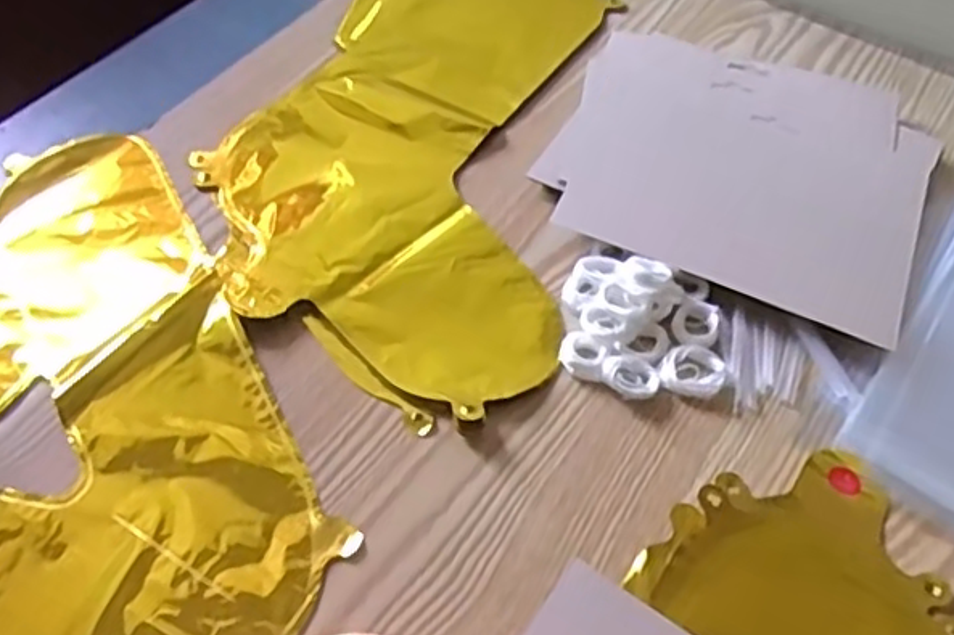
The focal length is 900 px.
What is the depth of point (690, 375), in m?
0.466
